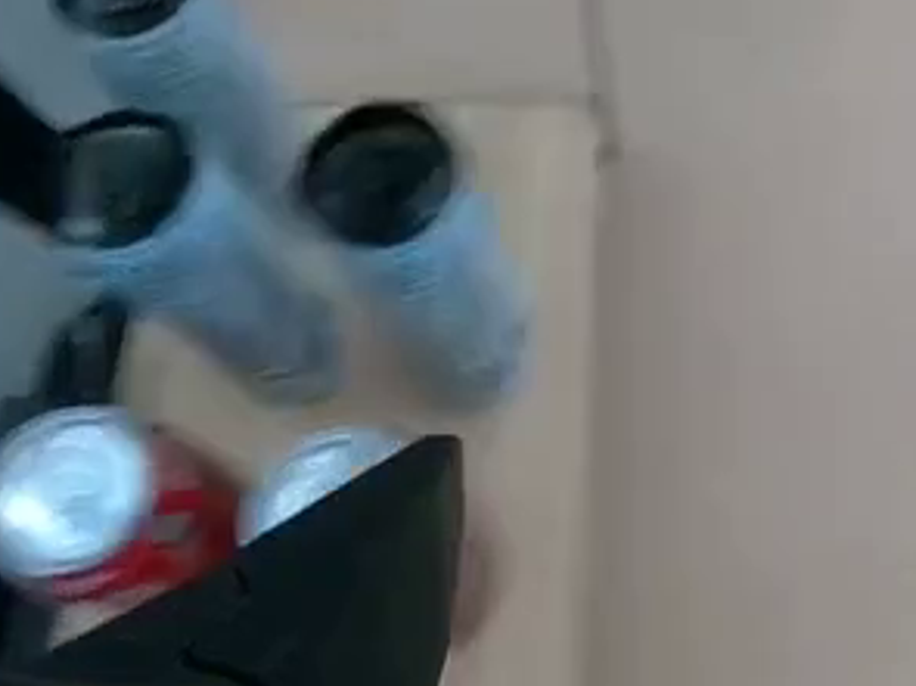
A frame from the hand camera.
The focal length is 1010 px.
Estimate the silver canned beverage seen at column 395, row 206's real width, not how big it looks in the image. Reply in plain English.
Best guess: 49 millimetres.
